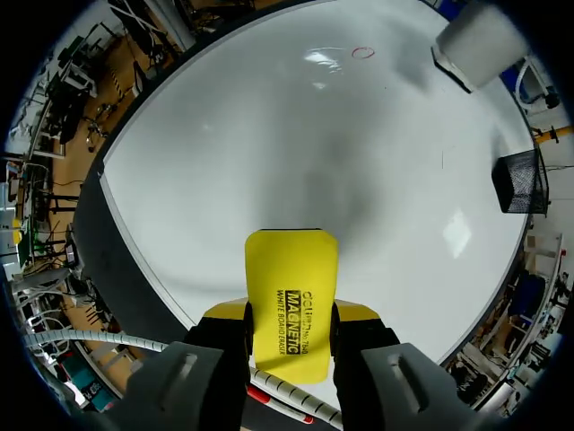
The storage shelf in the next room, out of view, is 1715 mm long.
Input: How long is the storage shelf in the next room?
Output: The storage shelf in the next room is 1715 mm long.
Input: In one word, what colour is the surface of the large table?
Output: White
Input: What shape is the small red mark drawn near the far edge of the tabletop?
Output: It is a small oval loop.
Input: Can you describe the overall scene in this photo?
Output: A wide-angle view looks down on a glossy tabletop, with a gripper holding a whiteboard eraser above it. A mesh container and another object sit near the table's edge. Cluttered floor space with cables and equipment surrounds the table.
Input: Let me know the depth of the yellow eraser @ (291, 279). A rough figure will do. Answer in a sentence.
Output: Measured from the camera, the yellow eraser @ (291, 279) is 90mm away.
